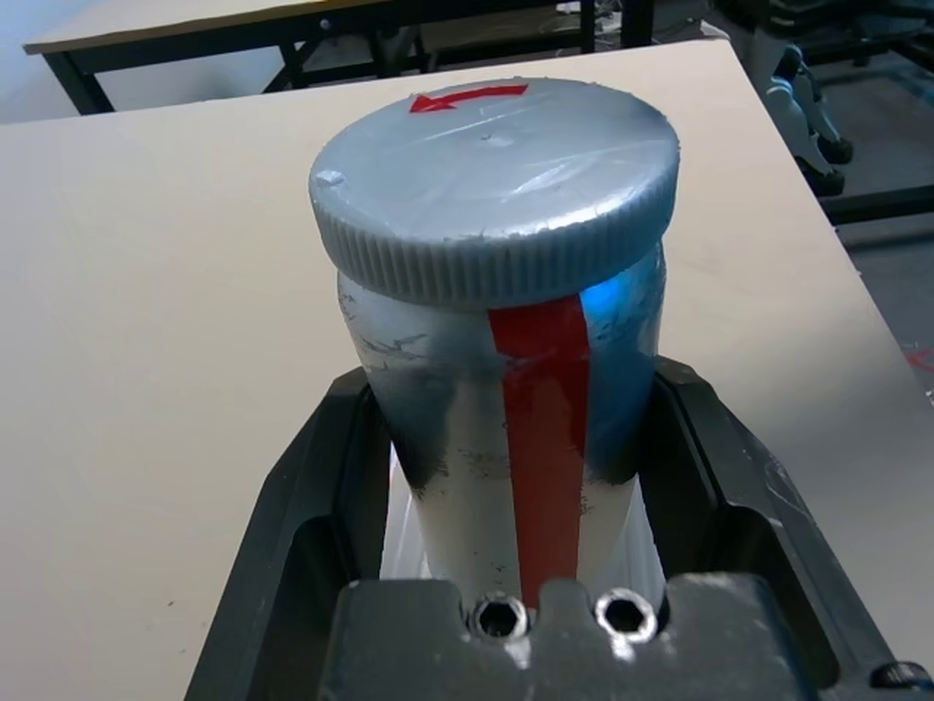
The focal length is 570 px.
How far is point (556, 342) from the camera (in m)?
0.087
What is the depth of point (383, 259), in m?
0.082
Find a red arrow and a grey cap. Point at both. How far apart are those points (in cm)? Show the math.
Red arrow: pixel (423, 102), depth ≈ 11.0 cm
Grey cap: pixel (498, 193), depth ≈ 8.2 cm
Offset in the image plane ≈ 2.8 cm
Depth offset = 11.0 − 8.2 = 2.8 cm
Straight-line distance = √(offset in the image plane² + depth offset²) = √(2.8² + 2.8²) = 4.0 cm
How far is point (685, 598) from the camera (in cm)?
6.8
